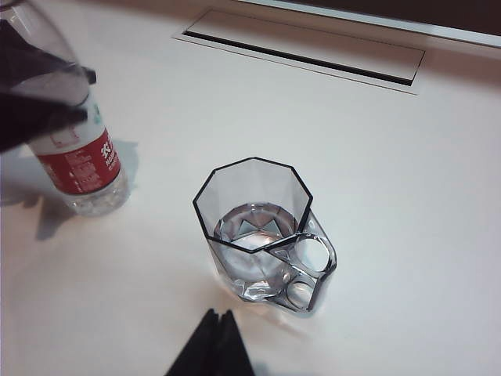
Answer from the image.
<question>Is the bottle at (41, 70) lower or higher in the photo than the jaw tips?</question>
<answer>Higher.</answer>
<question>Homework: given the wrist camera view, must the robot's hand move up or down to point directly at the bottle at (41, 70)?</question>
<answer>Up.</answer>
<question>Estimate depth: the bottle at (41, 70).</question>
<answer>260 mm.</answer>
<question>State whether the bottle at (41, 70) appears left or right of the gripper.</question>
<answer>Left.</answer>
